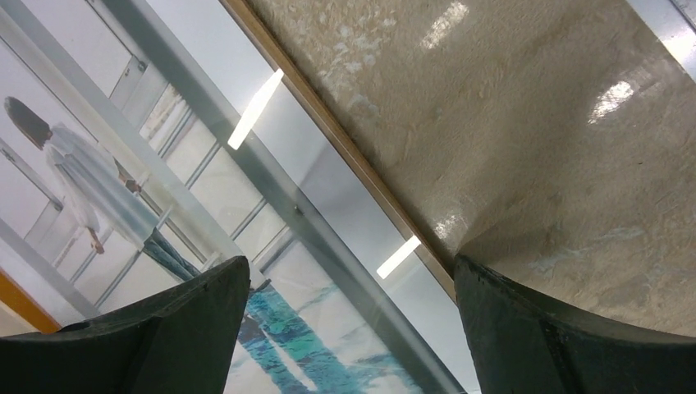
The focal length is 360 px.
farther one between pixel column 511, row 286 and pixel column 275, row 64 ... pixel column 275, row 64
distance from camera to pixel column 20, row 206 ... 24 centimetres
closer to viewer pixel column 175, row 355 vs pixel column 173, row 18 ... pixel column 175, row 355
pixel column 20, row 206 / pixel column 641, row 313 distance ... 36 centimetres
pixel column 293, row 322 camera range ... 20 centimetres
